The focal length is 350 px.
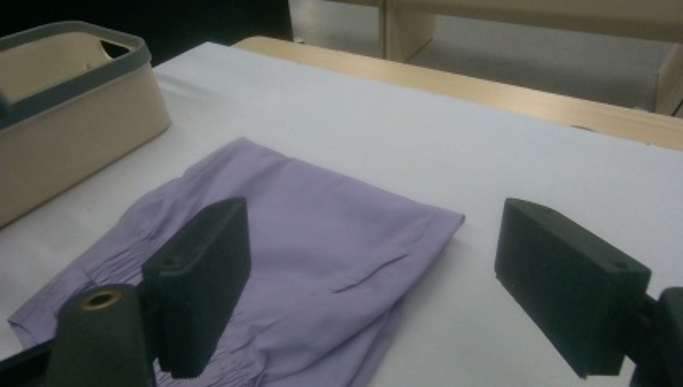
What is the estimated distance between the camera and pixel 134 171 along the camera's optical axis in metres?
0.341

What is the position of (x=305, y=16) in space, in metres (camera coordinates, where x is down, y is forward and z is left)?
(-1.313, 2.598, 0.266)

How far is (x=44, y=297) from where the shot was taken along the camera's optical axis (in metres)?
0.230

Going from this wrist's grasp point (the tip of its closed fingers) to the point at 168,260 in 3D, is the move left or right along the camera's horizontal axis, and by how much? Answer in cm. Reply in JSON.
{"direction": "left", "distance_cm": 4.2}

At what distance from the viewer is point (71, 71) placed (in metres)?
0.444

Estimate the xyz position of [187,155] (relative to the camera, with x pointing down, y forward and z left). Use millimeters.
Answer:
(-38, 353, 155)

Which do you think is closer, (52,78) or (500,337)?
(500,337)

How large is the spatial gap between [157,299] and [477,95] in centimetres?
43.2

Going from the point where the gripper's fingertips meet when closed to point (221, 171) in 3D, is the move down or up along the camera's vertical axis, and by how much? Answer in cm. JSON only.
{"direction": "up", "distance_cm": 2.4}

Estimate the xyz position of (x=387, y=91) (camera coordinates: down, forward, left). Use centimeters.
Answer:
(-12.1, 41.4, -5.5)

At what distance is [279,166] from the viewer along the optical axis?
0.305 m

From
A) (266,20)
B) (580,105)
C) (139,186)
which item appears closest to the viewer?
(139,186)

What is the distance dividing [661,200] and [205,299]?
0.332 metres

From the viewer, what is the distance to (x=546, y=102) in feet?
1.303

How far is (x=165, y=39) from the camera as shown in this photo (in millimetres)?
1108

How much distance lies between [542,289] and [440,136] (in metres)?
0.279

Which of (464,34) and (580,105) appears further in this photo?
(464,34)

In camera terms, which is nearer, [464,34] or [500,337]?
[500,337]

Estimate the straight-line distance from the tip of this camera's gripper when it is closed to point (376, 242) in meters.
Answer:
0.135

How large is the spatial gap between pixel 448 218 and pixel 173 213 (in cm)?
19.6

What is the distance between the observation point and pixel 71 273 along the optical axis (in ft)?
0.786

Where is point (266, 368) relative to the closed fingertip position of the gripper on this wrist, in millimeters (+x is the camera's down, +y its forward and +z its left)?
(85, 70, 48)

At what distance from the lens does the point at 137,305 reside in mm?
60

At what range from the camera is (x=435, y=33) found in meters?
2.205

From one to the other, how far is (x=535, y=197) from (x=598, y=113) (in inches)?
7.08

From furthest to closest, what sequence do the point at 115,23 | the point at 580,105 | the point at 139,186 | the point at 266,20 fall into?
the point at 266,20 > the point at 115,23 > the point at 580,105 > the point at 139,186

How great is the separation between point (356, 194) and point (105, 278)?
0.178 metres
